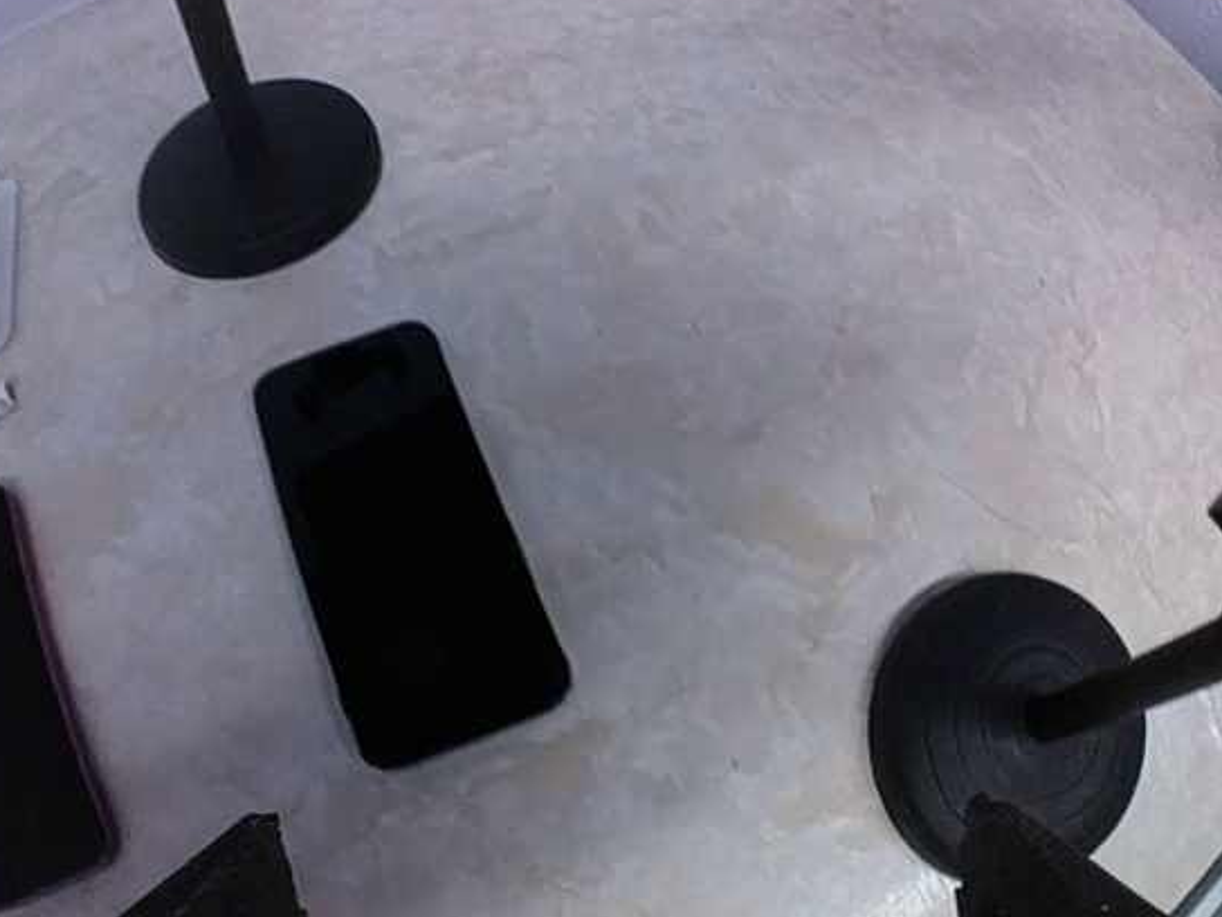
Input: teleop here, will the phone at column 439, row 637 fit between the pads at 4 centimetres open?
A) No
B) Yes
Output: A
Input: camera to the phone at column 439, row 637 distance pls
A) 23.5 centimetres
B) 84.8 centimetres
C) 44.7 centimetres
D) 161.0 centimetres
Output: A
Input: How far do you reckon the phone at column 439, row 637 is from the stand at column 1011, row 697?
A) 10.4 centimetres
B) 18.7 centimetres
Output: B
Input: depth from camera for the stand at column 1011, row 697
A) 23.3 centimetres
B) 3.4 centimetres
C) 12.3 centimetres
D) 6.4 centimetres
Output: A
